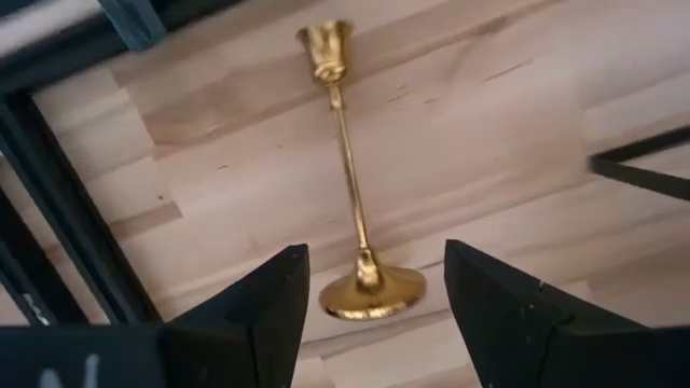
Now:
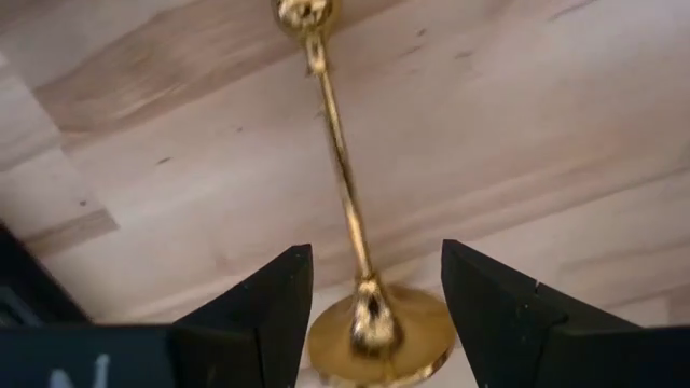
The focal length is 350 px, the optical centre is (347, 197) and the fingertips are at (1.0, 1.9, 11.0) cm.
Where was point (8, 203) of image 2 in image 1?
[105, 196]
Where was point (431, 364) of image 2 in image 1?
[403, 300]
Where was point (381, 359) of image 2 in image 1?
[370, 293]
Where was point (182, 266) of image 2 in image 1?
[224, 249]
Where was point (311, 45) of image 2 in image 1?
[333, 92]
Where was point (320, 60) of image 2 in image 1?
[338, 102]
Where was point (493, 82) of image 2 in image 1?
[449, 119]
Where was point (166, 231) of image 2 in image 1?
[217, 220]
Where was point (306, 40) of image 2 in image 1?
[330, 89]
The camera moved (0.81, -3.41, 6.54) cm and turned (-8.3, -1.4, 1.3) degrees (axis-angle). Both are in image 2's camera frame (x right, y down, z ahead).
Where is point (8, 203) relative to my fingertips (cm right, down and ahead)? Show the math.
Match in image 1: (105, 196)
Lens distortion: small
Corrected for the turn = (105, 196) rotated by (8.3, 1.4, -1.3) degrees = (115, 151)
Shift in x = 115 - 8 = 107 px
Pixels from centre = 115 - 347 = -232 px
Depth = (focal length * move right - pixels from centre * move ahead) / shift = (350 * 0.81 - (-232) * 6.54) / 107 = (283.5 - (-1517.28)) / 107 = 1800.78 / 107 = 16.8 cm
Right of the camera ≈ -16.5 cm
Down from the camera ≈ 0.3 cm
From the fingertips = (right, down, depth) - fingertips = (-16.5, 0.3, 16.8) - (1.0, 1.9, 11.0) = (-17.5, -1.6, 5.8) cm
Between the fingers? no
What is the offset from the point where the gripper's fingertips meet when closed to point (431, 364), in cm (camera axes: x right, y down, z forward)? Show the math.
Match in image 1: (403, 300)
Lens distortion: small
Corrected for the turn = (403, 300) rotated by (8.3, 1.4, -1.3) degrees = (412, 246)
Shift in y = 246 - 364 = -118 px
Pixels from centre = 246 - 197 = 49 px
Depth = (focal length * move down - pixels from centre * move ahead) / shift = (350 * (-3.41) - 49 * 6.54) / (-118) = (-1193.5 - 320.46) / (-118) = -1513.96 / (-118) = 12.8 cm
Right of the camera = (x - centre x) * depth / focal length = (431 - 347) * 12.8 / 350 = 3.1 cm
Down from the camera = (y - centre y) * depth / focal length = (364 - 197) * 12.8 / 350 = 6.1 cm
From the fingertips = (right, down, depth) - fingertips = (3.1, 6.1, 12.8) - (1.0, 1.9, 11.0) = (2.1, 4.2, 1.8) cm
Between the fingers? no
